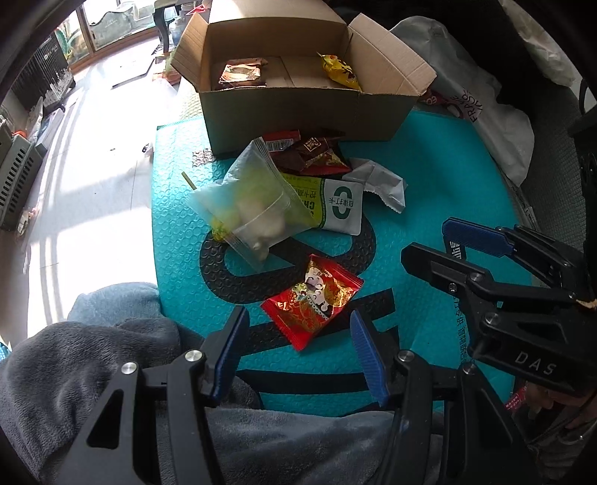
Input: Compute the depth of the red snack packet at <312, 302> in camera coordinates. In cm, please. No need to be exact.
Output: Approx. 18 centimetres
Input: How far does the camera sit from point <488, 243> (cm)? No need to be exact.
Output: Approx. 12 centimetres
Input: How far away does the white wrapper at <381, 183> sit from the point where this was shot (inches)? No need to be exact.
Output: Approx. 8 inches
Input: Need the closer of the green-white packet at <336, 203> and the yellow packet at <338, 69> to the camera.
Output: The green-white packet
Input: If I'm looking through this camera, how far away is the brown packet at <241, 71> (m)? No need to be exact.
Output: Approx. 0.24 metres
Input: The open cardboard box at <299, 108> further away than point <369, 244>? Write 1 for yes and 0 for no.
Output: 0
